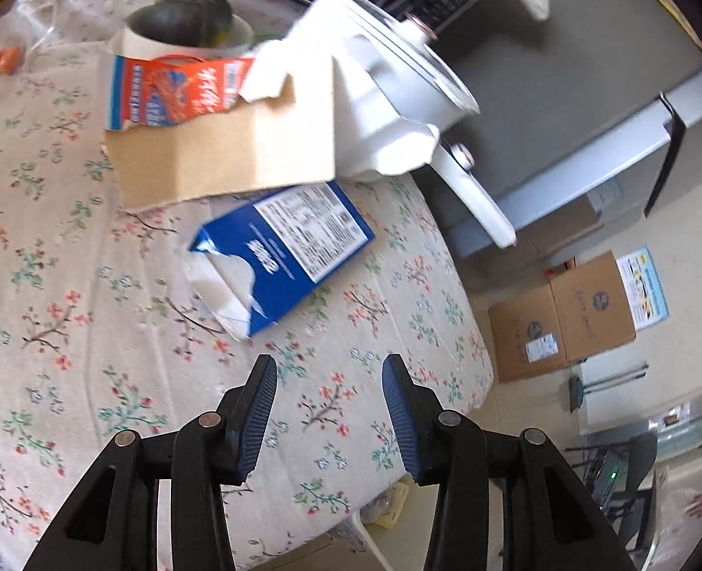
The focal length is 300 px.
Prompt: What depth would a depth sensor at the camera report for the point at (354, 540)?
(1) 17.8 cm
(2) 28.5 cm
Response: (2)

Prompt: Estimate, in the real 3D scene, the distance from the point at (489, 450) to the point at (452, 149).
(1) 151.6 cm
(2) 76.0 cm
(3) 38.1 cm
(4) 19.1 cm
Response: (3)

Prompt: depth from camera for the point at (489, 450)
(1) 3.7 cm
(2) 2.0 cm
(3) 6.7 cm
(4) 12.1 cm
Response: (3)

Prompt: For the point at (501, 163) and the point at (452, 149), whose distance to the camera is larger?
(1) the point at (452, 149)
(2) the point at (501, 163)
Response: (2)

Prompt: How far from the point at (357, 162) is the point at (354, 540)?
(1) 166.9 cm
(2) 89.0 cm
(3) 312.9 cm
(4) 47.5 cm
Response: (4)

